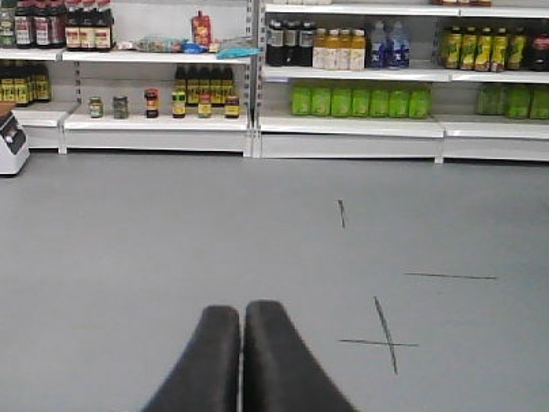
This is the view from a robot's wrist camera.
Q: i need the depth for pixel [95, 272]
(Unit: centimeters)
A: 217.1
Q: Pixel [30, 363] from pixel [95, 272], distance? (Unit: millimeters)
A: 512
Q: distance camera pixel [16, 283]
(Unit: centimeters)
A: 207.7
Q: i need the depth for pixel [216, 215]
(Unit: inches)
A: 104.3
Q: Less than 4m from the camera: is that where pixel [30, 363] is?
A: yes
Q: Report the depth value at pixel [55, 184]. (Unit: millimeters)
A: 2878
